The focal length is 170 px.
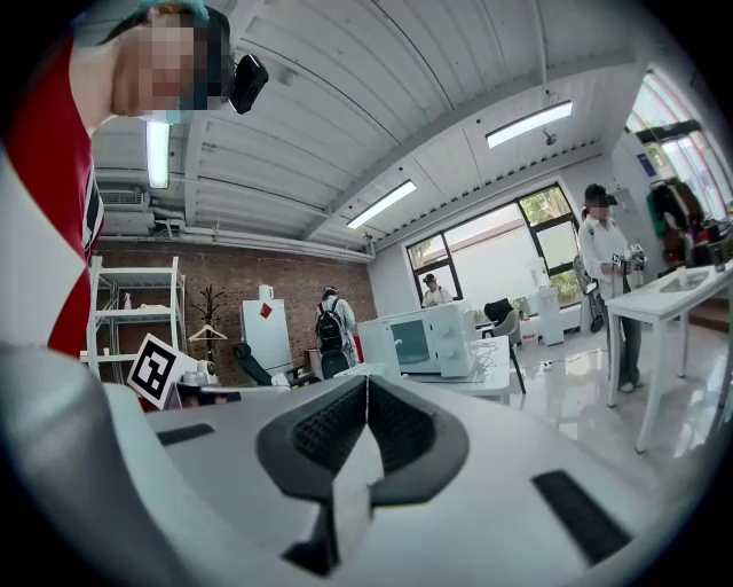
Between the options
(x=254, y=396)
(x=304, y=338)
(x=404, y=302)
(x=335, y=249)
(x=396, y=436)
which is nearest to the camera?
(x=396, y=436)

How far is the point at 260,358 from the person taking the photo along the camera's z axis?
1734 mm

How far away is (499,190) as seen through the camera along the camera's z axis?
2377 mm

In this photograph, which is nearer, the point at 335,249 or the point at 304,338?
the point at 304,338

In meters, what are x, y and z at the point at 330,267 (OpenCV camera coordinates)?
(-0.799, -0.509, 3.645)

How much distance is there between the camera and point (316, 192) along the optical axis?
218.8 centimetres

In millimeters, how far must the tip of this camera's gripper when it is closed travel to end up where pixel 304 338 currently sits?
3051

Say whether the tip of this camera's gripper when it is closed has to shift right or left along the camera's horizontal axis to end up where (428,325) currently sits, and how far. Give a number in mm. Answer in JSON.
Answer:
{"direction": "right", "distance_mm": 215}

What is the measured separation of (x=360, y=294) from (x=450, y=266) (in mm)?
2107

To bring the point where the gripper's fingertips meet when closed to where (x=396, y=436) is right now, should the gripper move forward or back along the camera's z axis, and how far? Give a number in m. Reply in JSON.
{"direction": "back", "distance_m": 0.034}

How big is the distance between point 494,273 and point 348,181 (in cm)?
300.0

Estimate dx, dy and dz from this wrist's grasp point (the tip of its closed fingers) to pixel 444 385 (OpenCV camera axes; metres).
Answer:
(0.251, 0.245, 0.375)

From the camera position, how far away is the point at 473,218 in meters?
3.062

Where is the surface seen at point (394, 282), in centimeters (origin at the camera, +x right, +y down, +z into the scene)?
(62.5, -20.5, 399.2)

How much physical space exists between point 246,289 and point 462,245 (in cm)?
399.1

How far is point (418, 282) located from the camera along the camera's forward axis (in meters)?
3.838

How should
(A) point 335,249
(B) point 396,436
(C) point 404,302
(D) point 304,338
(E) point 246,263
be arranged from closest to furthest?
(B) point 396,436 → (E) point 246,263 → (D) point 304,338 → (A) point 335,249 → (C) point 404,302

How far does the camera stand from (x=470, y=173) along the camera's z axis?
87.06 inches

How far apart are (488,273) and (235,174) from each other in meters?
4.253

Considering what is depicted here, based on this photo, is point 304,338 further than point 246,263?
Yes

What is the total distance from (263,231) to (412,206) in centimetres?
272.5

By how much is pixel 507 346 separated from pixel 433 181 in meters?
2.652

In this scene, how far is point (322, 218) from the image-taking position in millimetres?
2642

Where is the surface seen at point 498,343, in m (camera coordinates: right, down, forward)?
(0.646, 0.256, 0.718)

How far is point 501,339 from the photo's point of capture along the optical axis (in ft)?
2.459

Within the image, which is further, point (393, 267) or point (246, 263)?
point (393, 267)

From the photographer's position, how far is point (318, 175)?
1.916 meters
